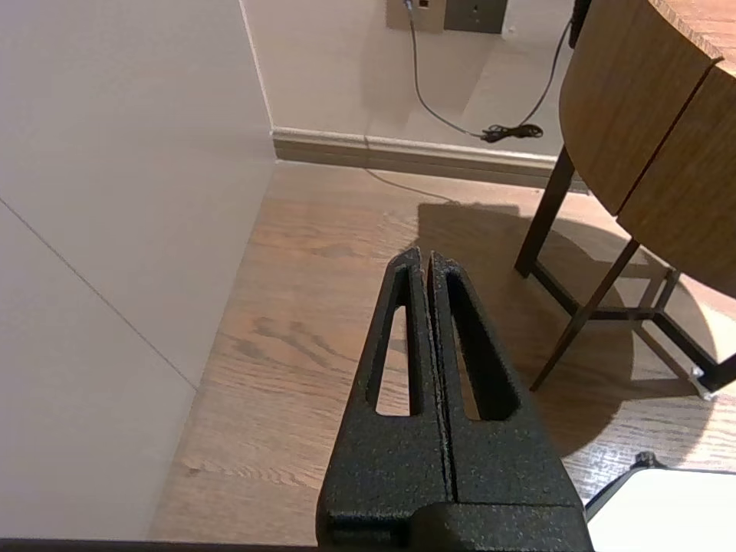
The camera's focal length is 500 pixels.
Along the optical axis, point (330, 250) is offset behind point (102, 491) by 430 mm.
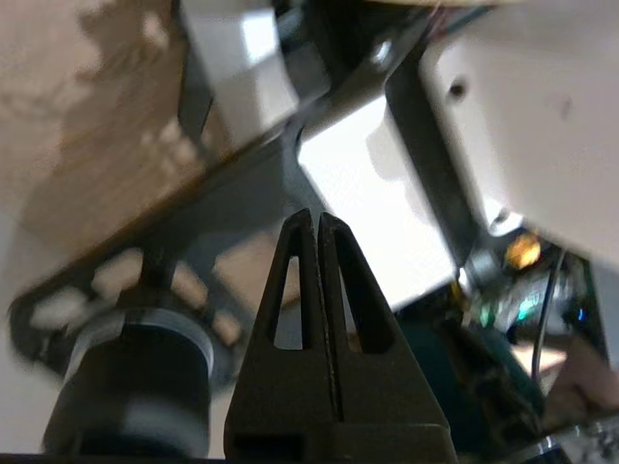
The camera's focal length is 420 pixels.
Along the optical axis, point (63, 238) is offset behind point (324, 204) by 633 mm.
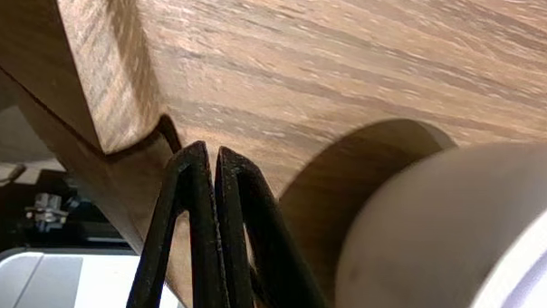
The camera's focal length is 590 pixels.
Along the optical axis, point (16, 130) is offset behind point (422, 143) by 554 mm.
